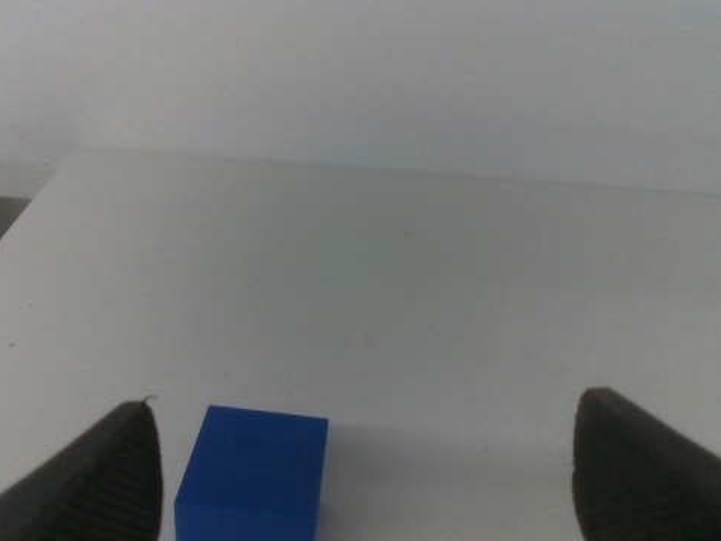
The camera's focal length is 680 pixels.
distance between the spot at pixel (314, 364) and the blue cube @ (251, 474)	13.6 centimeters.
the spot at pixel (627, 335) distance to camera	43.8 centimeters.
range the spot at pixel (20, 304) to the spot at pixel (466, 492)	28.5 centimeters.
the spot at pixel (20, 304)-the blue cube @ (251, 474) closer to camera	The blue cube @ (251, 474).
